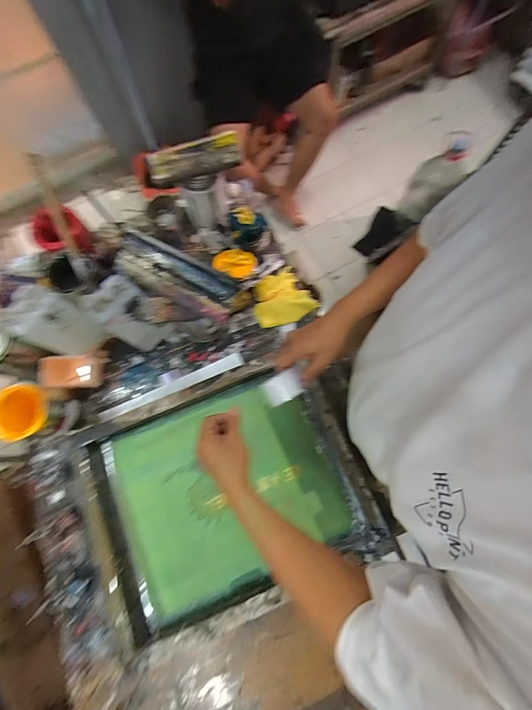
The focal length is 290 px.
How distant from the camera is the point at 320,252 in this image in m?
1.715

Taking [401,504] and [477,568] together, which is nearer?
[477,568]

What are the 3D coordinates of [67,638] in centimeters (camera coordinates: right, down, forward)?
(-39.2, 56.0, 57.6)

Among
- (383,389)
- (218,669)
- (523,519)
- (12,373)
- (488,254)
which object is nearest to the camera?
(523,519)

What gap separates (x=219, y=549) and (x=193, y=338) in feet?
1.525

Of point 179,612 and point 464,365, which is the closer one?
point 464,365

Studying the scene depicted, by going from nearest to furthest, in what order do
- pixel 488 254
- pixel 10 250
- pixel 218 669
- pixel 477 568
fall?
pixel 477 568 → pixel 488 254 → pixel 218 669 → pixel 10 250

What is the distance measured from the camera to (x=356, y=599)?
1.069 feet

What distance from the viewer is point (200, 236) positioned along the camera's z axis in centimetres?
77.3

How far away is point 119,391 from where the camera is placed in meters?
0.705

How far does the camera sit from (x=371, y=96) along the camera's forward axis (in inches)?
85.16

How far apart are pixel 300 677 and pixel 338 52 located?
2.548 m

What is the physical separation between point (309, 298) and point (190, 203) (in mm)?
376

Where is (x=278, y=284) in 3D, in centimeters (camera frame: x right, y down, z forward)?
(3.1, -18.0, 74.4)

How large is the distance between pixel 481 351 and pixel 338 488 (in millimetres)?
499

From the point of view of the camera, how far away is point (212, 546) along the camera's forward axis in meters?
0.614

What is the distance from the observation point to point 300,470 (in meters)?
0.644

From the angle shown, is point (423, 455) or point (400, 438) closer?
point (423, 455)

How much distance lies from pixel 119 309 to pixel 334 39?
203.8cm

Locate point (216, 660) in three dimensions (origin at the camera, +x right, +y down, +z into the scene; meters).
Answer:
(-0.097, 0.590, 0.565)

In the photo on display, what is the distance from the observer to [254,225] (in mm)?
714

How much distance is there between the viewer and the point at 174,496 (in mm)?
634

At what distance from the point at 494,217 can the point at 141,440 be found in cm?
71.7
